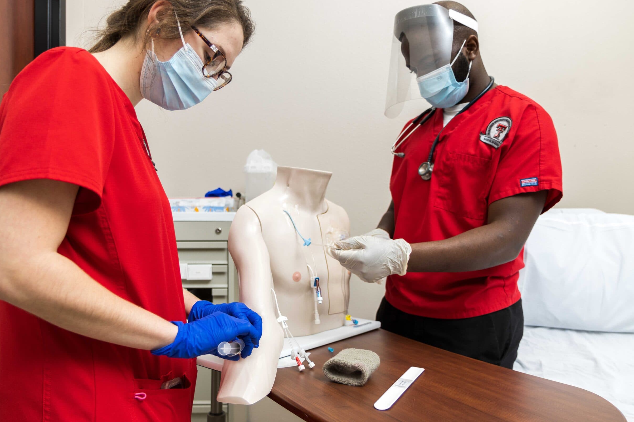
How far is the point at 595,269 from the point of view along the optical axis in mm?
2015

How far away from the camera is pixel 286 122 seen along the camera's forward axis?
2.48 m

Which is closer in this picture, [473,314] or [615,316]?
[473,314]

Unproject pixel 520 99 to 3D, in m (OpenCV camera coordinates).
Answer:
(0.67, -0.37, 1.39)

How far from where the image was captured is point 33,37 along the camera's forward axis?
1.93 m

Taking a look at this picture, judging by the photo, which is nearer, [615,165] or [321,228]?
[321,228]

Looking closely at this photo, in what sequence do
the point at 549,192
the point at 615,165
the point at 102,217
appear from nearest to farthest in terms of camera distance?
the point at 102,217 → the point at 549,192 → the point at 615,165

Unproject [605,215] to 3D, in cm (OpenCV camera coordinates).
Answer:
(148, 2, 215)

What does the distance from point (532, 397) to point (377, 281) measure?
1.61 ft

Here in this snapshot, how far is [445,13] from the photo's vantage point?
1412 millimetres

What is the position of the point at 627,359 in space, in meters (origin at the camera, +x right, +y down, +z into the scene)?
(1.32, 0.63, 1.80)

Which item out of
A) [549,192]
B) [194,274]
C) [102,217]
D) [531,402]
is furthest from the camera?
[194,274]

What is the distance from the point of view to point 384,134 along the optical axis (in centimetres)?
248

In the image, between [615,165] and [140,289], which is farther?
[615,165]

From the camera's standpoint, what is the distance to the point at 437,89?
1446mm

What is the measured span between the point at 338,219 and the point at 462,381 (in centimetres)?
66

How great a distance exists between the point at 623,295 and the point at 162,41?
2191 millimetres

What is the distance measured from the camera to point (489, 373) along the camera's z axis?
3.51 ft

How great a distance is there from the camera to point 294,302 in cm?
127

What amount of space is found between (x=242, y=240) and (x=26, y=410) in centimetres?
62

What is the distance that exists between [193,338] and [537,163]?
3.60ft

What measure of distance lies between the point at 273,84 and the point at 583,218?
1.82 metres

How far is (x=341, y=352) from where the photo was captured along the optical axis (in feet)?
3.58
